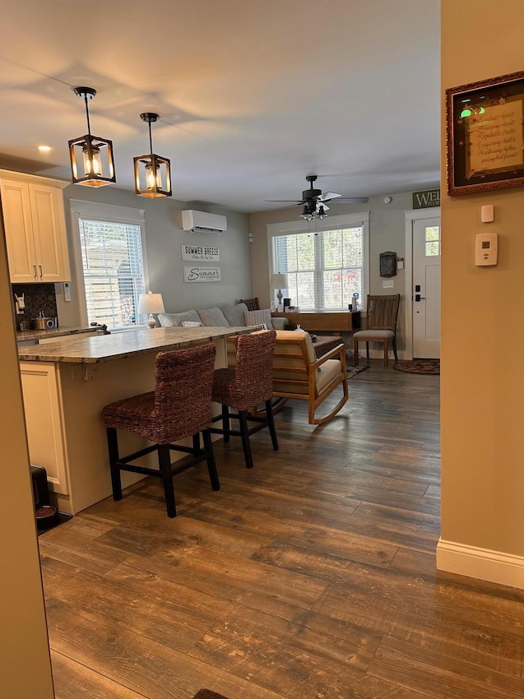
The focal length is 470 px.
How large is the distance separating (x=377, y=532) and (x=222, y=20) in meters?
2.66

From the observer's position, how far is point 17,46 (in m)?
2.50

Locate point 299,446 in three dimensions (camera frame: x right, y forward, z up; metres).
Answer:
(0.29, 3.62, -0.75)

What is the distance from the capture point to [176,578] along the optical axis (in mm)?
2036

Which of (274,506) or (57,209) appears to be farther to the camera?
(57,209)

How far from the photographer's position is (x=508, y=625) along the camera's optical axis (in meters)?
1.67

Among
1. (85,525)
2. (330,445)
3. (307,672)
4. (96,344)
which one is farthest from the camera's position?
(330,445)

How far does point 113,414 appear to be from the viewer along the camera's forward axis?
2714 mm

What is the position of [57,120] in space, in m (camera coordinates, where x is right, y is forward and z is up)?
(-1.55, 3.57, 1.73)

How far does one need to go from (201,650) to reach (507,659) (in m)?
1.01

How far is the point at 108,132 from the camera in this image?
392 centimetres

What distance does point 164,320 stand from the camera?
601 cm

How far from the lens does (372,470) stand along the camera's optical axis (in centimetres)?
310

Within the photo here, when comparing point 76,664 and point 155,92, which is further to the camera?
point 155,92

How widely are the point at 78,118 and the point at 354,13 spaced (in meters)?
2.19

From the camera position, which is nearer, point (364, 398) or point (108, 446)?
point (108, 446)

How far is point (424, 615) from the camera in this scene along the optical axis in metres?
1.74

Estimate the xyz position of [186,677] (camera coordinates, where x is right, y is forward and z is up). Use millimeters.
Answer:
(-243, 1518, -1052)

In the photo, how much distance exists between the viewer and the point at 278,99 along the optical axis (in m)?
3.37

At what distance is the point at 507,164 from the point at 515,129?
0.12m

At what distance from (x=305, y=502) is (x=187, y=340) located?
126cm

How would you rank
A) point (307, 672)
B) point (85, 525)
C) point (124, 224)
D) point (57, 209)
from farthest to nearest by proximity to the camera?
point (124, 224) > point (57, 209) > point (85, 525) > point (307, 672)

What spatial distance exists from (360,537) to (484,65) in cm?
207
